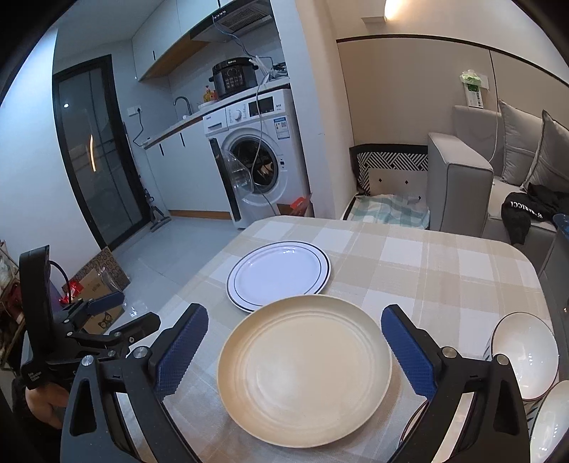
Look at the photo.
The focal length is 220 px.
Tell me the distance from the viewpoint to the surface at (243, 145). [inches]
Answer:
43.7 in
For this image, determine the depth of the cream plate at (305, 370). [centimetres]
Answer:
22.8 cm
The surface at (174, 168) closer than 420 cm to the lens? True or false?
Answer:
True
